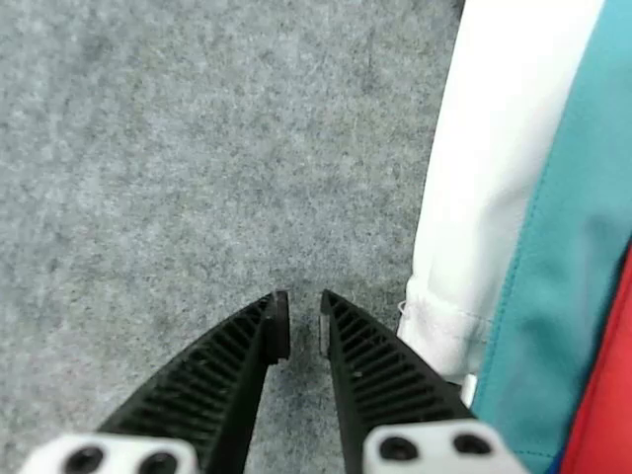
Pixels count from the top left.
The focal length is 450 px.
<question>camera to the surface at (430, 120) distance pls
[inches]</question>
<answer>Estimated at 6.5 in.</answer>
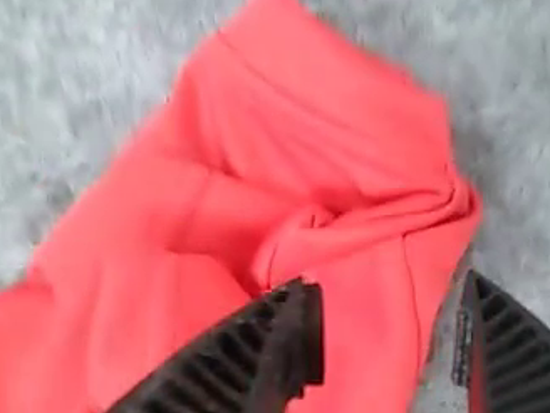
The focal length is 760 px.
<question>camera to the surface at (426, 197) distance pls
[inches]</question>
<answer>Estimated at 7.5 in.</answer>
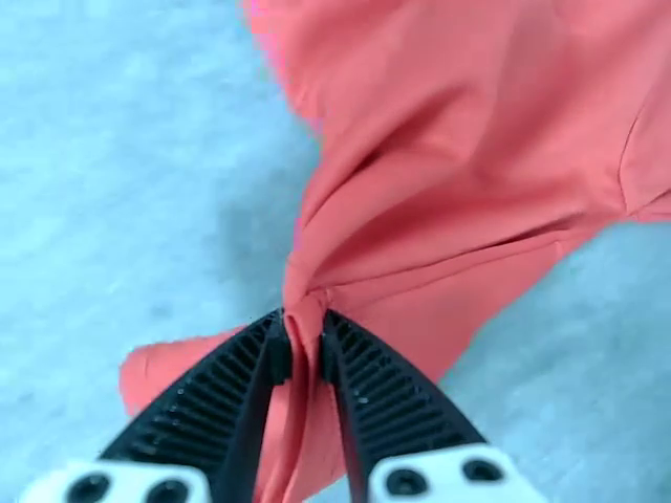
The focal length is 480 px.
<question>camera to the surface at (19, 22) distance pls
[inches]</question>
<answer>Estimated at 9.0 in.</answer>
